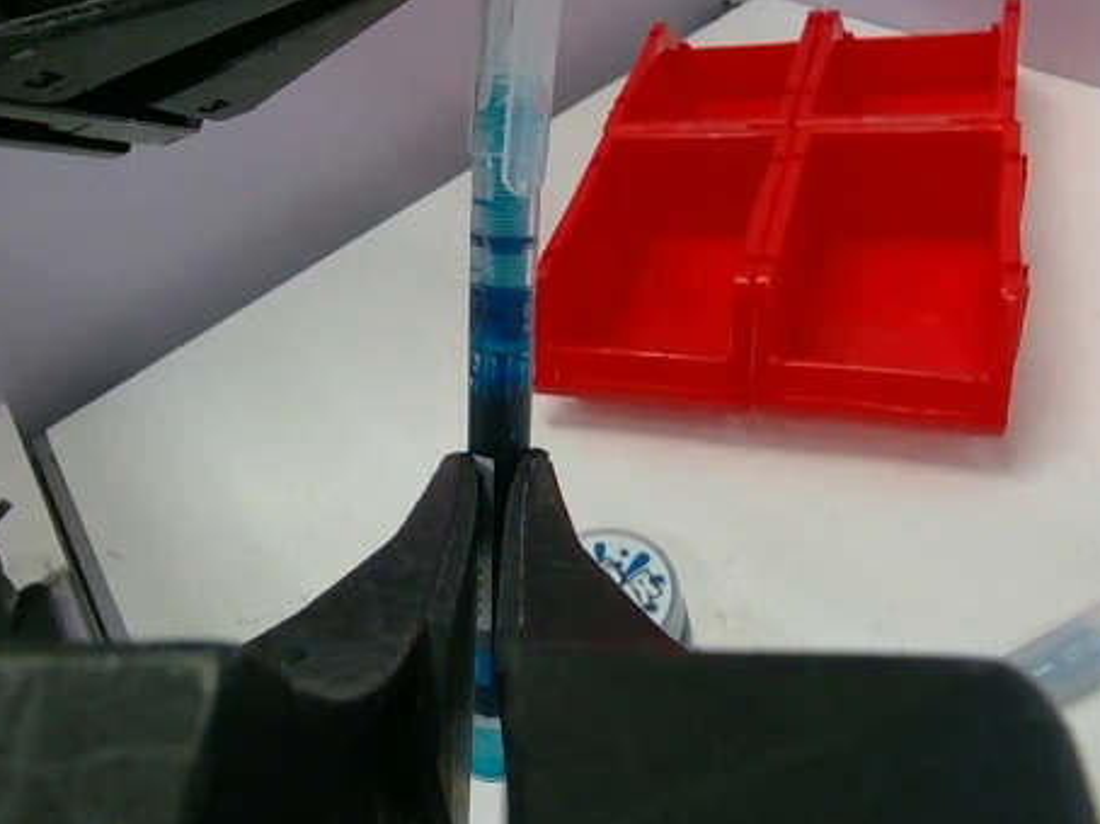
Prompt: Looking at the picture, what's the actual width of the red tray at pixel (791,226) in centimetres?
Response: 23.7 cm.

